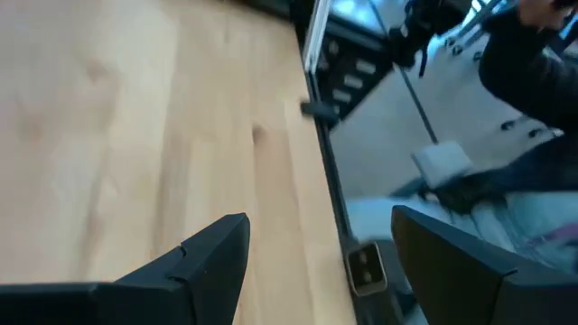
Checking: how far is point x=483, y=283 from my camera right now? No need to be exact.
The camera is 6 cm from point x=483, y=283.
Distance of point x=86, y=157 from the lens? No need to be exact.
Around 24 cm.
what depth is point x=190, y=51 at
No need to be exact.
About 37 cm.
depth from camera for point x=100, y=245
No need to be exact.
Maybe 22 cm.
